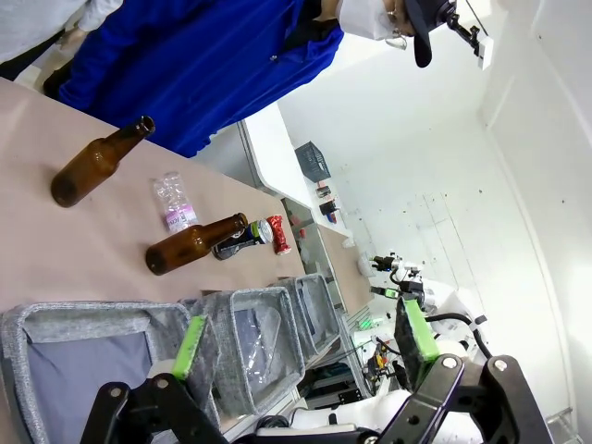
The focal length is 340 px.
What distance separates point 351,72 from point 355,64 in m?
0.09

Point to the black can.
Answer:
[242,239]

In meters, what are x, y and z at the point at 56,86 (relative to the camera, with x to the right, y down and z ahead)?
(-1.126, -0.660, 1.190)

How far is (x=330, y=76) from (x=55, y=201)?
7.144ft

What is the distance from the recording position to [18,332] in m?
0.21

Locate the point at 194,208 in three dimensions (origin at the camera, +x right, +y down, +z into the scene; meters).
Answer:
(-0.232, -0.042, 0.742)

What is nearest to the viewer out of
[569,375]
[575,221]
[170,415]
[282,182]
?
[170,415]

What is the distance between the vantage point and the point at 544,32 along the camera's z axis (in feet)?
5.22

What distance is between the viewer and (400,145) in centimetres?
354.3

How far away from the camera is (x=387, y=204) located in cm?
356.0

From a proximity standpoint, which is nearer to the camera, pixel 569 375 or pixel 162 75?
pixel 162 75

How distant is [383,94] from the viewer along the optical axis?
2573 mm

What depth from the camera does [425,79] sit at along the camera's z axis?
2442mm

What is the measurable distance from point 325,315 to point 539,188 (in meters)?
2.79

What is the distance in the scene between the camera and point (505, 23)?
1921 mm

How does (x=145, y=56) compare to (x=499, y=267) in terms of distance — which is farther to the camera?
(x=499, y=267)

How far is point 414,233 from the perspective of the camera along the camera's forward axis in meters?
3.42

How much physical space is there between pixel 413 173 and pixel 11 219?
3600 millimetres
